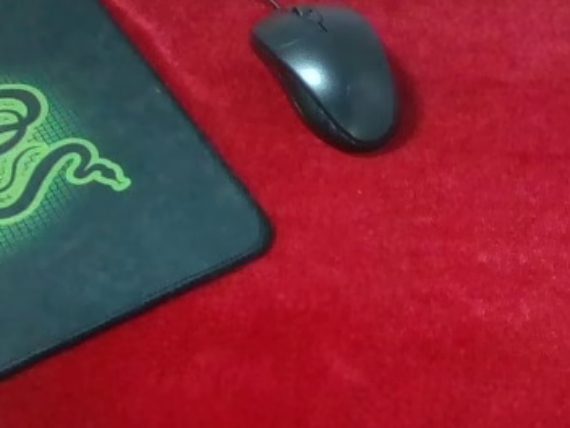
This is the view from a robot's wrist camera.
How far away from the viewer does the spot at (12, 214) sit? around 19.4 inches
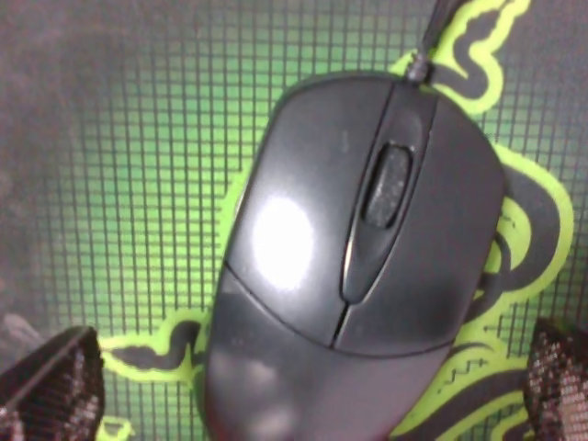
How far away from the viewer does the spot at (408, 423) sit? around 6.6 inches
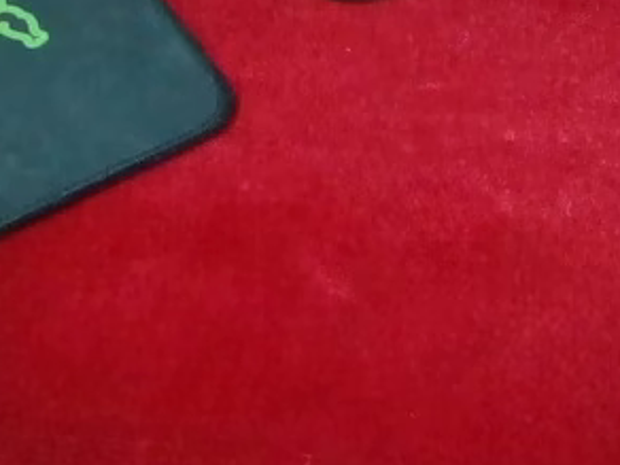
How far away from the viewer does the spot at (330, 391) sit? around 15.9 inches
